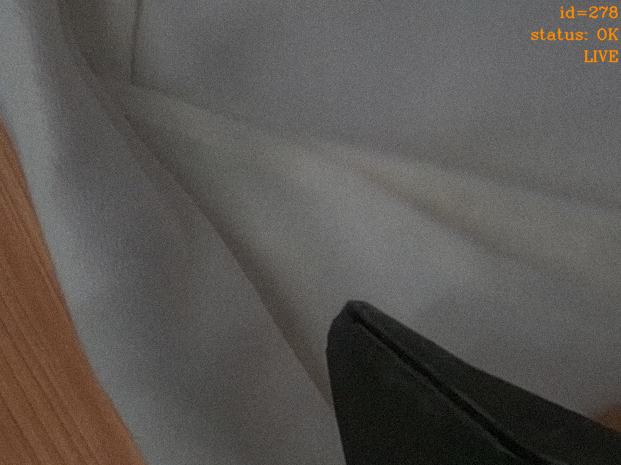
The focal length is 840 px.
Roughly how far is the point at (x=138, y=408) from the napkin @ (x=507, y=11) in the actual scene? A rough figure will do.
Around 12 cm, point to point.

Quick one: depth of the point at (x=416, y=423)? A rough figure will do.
I'd say 11 cm.

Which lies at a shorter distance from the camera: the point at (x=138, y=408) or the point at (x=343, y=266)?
The closer one is the point at (x=138, y=408).

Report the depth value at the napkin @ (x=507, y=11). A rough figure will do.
It's roughly 20 cm from the lens.

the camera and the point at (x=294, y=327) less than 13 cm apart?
No.

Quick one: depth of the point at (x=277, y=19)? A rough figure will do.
Approximately 21 cm.

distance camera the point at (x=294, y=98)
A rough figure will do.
Looks like 21 cm.

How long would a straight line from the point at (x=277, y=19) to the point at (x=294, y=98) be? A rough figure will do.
Straight line: 2 cm.

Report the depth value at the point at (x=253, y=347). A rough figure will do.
The point at (x=253, y=347) sits about 19 cm away.

